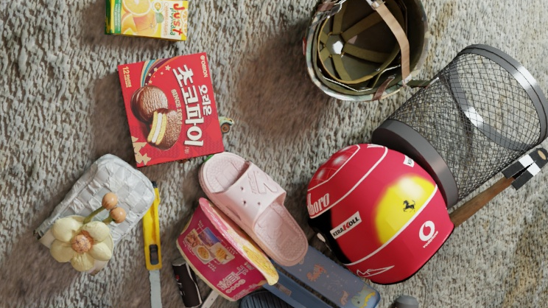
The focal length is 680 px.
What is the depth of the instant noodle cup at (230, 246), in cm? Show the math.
Opposite edges: (199, 200), (278, 279)
Physical span across the view ≈ 17.9 cm
Apparent span = √((278 - 199)² + (279 - 200)²) = 112 px
Distance from the camera = focal length · physical span / apparent span = 680 · 17.9 / 112 = 108.7 cm
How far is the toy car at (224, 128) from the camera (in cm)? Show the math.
Opposite edges: (226, 116), (183, 162)
Physical span across the view ≈ 10.1 cm
Apparent span = √((226 - 183)² + (162 - 116)²) = 63 px
Distance from the camera = focal length · physical span / apparent span = 680 · 10.1 / 63 = 109.0 cm
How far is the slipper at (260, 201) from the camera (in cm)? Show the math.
Opposite edges: (208, 158), (306, 252)
Physical span across the view ≈ 22.4 cm
Apparent span = √((306 - 208)² + (252 - 158)²) = 136 px
Distance from the camera = focal length · physical span / apparent span = 680 · 22.4 / 136 = 112.0 cm
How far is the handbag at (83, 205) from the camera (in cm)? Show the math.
Opposite edges: (136, 169), (59, 262)
Physical span across the view ≈ 17.7 cm
Apparent span = √((136 - 59)² + (262 - 169)²) = 121 px
Distance from the camera = focal length · physical span / apparent span = 680 · 17.7 / 121 = 99.5 cm
